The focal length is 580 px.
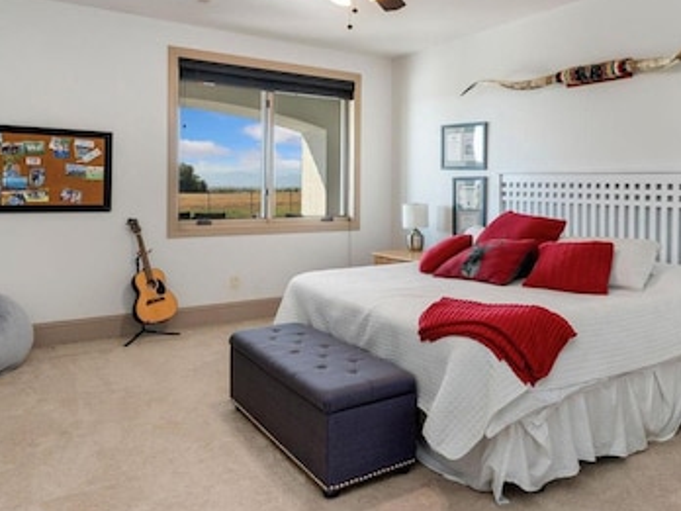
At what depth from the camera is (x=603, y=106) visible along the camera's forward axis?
3.80 m

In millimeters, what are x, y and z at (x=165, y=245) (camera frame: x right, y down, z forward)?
(-1438, -94, 5009)

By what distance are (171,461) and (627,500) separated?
189 centimetres

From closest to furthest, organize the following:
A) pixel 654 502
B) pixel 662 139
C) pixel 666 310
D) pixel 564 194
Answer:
pixel 654 502
pixel 666 310
pixel 662 139
pixel 564 194

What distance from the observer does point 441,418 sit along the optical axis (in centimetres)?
224

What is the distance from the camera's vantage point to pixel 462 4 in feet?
13.4

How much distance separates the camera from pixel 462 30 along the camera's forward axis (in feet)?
15.6

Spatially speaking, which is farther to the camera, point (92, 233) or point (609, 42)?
point (92, 233)

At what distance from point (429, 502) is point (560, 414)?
2.11ft

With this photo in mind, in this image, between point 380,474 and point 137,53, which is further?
point 137,53

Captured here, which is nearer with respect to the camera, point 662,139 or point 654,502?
point 654,502

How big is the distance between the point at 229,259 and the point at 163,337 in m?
0.90

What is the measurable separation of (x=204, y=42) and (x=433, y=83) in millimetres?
2073

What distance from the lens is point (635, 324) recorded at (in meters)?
2.60

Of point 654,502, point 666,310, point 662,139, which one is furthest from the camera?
point 662,139

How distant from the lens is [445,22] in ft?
14.9

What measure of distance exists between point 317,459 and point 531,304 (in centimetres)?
121

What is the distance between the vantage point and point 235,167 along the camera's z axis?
5405 mm

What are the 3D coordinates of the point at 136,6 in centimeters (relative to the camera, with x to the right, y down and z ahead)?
(-152, -188, 444)

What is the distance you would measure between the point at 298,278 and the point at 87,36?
8.65 feet

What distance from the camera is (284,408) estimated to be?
2570 mm

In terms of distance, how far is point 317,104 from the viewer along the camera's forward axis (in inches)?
227

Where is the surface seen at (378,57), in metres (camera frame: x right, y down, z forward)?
(0.40, -2.02, 5.81)
